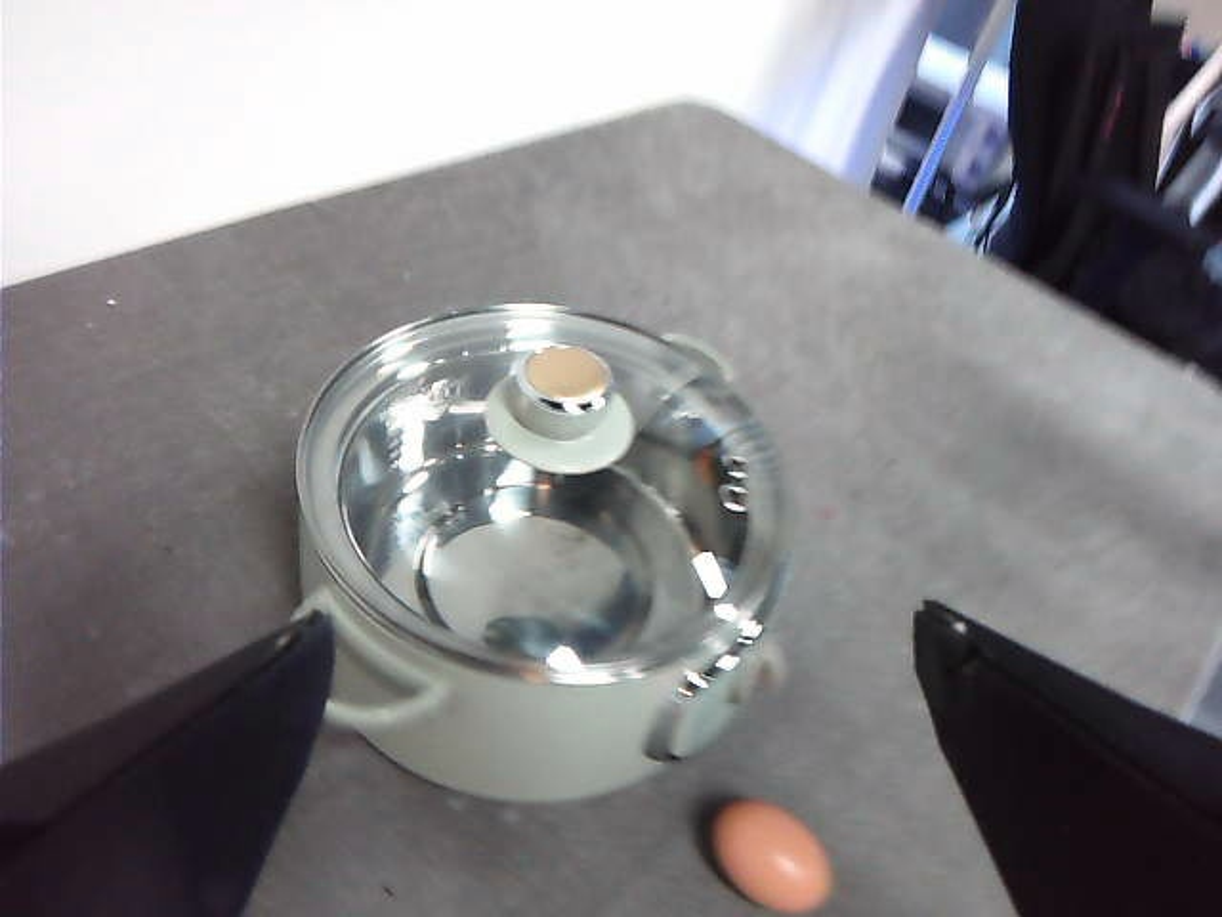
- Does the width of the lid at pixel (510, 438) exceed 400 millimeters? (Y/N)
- N
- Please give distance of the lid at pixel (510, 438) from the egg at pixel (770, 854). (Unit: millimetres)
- 234 millimeters
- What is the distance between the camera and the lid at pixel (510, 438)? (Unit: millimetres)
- 392 millimeters
